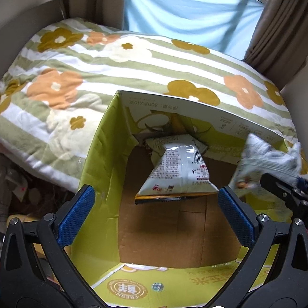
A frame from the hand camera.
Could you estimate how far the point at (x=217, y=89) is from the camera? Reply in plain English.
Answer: The camera is 25.6 inches from the point at (x=217, y=89).
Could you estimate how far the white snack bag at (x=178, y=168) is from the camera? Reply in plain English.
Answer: The camera is 7.5 inches from the white snack bag at (x=178, y=168).
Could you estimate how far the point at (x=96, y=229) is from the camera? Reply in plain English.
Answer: The camera is 5.8 inches from the point at (x=96, y=229).
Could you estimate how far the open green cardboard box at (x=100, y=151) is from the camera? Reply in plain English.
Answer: The camera is 6.2 inches from the open green cardboard box at (x=100, y=151).
